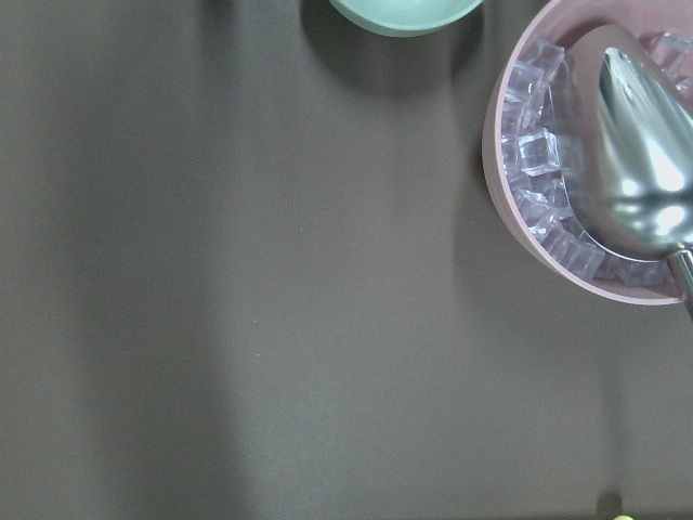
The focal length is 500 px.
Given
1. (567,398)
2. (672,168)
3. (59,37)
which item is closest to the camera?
(672,168)

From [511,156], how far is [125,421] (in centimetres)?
32.3

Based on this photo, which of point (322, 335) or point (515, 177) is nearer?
point (515, 177)

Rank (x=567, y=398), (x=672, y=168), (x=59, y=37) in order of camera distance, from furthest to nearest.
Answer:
(x=567, y=398)
(x=59, y=37)
(x=672, y=168)

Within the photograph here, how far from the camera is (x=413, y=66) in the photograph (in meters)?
0.370

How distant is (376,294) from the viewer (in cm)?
37.3

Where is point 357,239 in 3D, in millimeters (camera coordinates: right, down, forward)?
(7, -14, 371)

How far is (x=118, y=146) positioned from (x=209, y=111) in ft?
0.223

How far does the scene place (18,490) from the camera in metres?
0.351

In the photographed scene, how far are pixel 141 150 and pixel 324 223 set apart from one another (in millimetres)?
138

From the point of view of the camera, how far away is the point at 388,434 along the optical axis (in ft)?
1.240

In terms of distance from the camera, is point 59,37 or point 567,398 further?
point 567,398

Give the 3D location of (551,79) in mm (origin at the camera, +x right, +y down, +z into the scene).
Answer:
(132, -116, 325)

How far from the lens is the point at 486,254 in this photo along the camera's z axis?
1.251 feet

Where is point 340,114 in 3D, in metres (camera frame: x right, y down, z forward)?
(-0.005, -0.105, 0.366)

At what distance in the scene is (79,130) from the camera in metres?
0.347

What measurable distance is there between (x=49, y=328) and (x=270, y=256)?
0.161m

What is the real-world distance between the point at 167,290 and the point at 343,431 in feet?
0.543

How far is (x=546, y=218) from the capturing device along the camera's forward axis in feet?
1.037

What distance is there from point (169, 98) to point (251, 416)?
236 millimetres

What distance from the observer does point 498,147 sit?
0.280 meters

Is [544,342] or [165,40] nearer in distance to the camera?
[165,40]

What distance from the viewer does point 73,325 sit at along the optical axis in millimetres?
351
